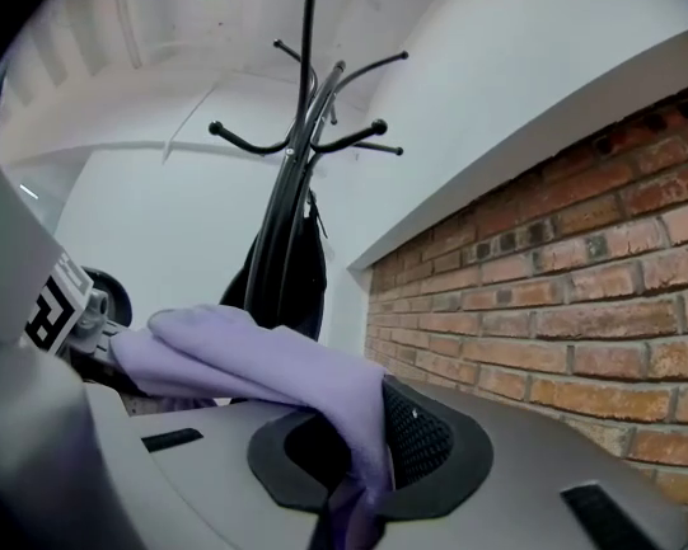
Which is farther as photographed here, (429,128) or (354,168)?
(354,168)

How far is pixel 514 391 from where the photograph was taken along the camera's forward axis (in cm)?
22.6

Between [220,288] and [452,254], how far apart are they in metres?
1.119

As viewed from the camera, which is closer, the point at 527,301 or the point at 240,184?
the point at 527,301

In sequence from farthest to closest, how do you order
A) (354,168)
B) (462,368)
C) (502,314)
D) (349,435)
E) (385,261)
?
(354,168) > (385,261) > (462,368) > (502,314) > (349,435)

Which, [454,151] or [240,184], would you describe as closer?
[454,151]

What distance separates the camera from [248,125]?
1.180 metres

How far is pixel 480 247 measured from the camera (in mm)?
381

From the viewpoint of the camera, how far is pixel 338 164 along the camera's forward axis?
1277 mm

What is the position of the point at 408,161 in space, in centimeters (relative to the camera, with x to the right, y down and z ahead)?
(18.6, -34.5, 51.0)

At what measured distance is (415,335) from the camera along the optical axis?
1.870ft

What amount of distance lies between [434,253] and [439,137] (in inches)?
12.95

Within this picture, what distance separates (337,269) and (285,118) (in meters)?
1.284

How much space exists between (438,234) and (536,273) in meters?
0.335

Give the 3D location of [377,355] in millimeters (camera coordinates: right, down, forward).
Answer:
(142, 359, 804)

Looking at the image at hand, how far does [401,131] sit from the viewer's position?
1.985ft

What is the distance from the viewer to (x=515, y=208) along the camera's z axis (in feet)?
0.963

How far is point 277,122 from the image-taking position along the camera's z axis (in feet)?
4.063

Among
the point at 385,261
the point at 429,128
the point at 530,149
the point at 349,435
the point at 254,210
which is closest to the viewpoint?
the point at 349,435

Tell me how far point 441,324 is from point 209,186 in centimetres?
148.2

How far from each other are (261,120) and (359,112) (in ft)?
2.848

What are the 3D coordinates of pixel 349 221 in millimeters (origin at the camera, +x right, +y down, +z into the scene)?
(27, -326, 1151)

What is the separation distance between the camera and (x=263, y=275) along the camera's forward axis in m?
0.211
